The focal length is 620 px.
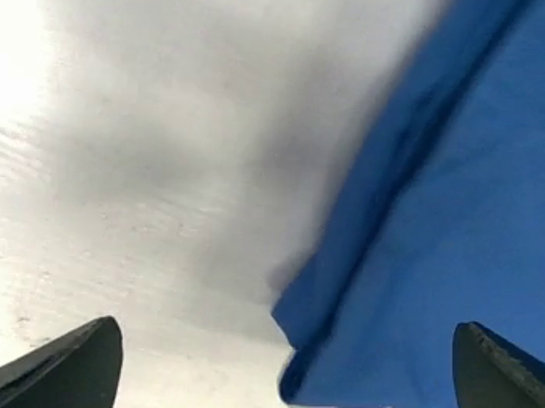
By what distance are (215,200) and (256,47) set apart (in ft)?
0.156

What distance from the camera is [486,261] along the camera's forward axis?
0.202 meters

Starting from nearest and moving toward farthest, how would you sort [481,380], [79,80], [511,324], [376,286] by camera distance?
[481,380]
[79,80]
[376,286]
[511,324]

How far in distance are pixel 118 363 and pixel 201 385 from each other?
0.082 meters

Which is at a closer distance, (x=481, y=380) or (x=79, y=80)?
(x=481, y=380)

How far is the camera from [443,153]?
17.2 cm

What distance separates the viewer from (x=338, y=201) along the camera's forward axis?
0.198 metres

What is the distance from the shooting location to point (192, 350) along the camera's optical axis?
0.714 feet

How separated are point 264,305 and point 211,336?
2.2cm

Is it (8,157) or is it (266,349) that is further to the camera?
(266,349)

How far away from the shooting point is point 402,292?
201 mm

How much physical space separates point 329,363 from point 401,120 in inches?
3.20

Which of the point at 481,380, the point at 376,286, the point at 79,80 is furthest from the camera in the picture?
the point at 376,286

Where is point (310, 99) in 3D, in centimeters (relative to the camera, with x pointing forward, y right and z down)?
(18.4, 1.1, -3.0)

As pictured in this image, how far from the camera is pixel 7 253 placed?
0.191m

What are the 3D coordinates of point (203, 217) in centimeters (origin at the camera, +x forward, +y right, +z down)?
(19.5, -2.1, 0.4)

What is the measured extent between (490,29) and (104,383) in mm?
127

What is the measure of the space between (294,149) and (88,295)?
0.267 ft

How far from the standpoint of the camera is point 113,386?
0.144 metres

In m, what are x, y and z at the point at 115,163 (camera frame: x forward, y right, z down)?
(0.184, -0.045, -0.011)

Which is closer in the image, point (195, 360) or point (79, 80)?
point (79, 80)

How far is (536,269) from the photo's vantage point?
20.7 cm

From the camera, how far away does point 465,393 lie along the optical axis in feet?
0.444
